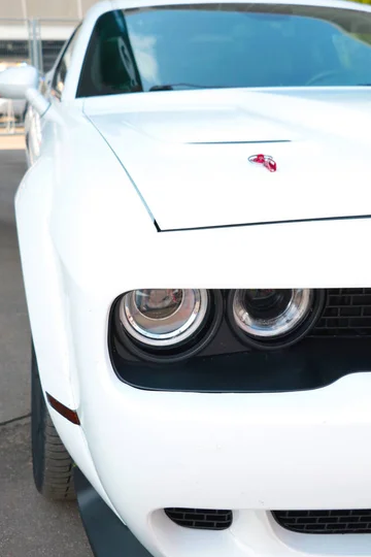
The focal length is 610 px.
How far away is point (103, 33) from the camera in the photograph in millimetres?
2493

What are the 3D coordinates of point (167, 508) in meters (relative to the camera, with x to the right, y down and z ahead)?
(-0.03, 0.40, 1.05)

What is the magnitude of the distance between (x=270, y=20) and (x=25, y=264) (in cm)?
172

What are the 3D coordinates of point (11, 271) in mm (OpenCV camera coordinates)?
(-1080, -42, 3777)

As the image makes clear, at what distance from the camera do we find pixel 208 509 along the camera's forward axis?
3.42 feet

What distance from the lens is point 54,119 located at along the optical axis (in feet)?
6.84

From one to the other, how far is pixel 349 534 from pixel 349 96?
1.33 meters

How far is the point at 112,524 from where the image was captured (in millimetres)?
1170

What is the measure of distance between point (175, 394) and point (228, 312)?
181 mm

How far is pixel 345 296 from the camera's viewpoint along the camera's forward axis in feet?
3.60

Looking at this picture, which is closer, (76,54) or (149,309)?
(149,309)

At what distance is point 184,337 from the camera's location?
1.07m

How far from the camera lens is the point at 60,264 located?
1.14m

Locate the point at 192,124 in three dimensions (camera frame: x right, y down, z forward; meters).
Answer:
(0.02, -0.41, 1.59)

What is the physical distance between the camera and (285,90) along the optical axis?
6.84ft

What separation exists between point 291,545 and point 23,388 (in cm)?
155

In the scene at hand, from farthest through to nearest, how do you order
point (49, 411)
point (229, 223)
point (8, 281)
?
point (8, 281), point (49, 411), point (229, 223)

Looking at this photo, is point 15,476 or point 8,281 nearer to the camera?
point 15,476

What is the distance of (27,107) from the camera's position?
4.05 metres

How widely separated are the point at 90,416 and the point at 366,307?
0.53 metres

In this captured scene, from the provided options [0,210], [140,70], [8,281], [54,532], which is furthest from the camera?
[0,210]

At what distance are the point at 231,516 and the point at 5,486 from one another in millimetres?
974

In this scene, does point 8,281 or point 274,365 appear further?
point 8,281
